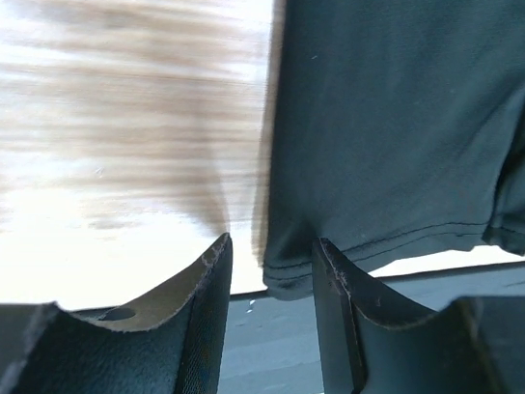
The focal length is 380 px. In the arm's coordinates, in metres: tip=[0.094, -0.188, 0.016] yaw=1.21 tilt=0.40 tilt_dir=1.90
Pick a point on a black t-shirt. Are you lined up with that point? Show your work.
Black t-shirt: pixel (432, 129)
Where the gripper would land: (268, 233)
Offset right in the image ≈ 0.068 m
Offset up in the image ≈ 0.037 m
Image right, in the arm's axes = (cos(yaw), sin(yaw)) = (cos(1.21), sin(1.21)) = (0.353, 0.936)
Image up, in the arm's axes = (-sin(yaw), cos(yaw)) = (-0.936, 0.353)
Move = offset right · image right + offset up · image up = 0.068 · (0.353, 0.936) + 0.037 · (-0.936, 0.353) = (-0.011, 0.077) m
Goal = tip + move = (0.094, -0.188) + (-0.011, 0.077) = (0.083, -0.111) m
Distance to move = √((-0.011)² + 0.077²) = 0.078 m
Lined up (within 0.02 m)? 0.078 ≥ 0.02, so no
